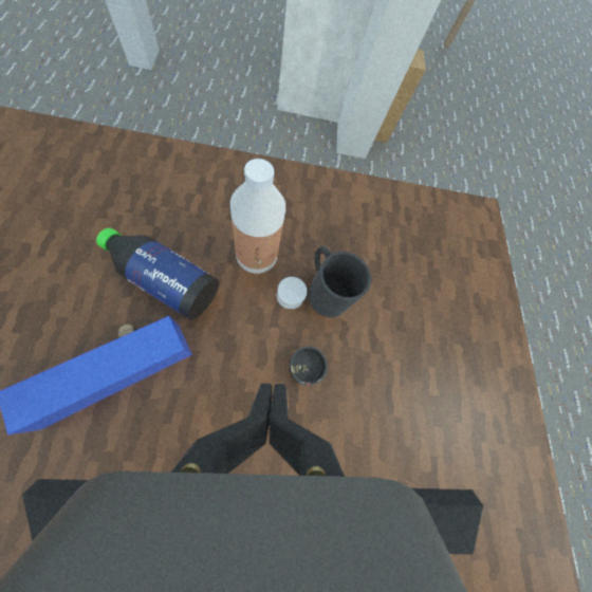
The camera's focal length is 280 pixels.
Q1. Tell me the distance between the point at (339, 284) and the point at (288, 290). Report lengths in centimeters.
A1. Approx. 9 centimetres

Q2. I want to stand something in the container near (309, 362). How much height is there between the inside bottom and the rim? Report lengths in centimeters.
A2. Approx. 2 centimetres

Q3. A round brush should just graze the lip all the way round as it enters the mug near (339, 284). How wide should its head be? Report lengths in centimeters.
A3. Approx. 6 centimetres

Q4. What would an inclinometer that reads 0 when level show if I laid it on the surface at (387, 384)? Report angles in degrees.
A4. Approx. 0°

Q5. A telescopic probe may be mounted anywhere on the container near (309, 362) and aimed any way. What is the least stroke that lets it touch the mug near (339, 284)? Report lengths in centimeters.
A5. Approx. 6 centimetres

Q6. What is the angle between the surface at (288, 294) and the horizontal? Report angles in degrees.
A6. Approx. 1°

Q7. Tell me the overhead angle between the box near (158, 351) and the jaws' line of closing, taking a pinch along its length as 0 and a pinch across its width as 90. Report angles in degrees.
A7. Approx. 31°

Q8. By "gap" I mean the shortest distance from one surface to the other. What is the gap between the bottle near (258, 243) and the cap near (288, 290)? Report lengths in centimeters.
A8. Approx. 3 centimetres

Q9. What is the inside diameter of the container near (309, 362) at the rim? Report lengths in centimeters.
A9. Approx. 5 centimetres

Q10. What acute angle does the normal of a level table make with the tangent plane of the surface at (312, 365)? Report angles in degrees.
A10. Approx. 90°

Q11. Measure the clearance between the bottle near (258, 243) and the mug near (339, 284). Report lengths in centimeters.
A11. Approx. 6 centimetres

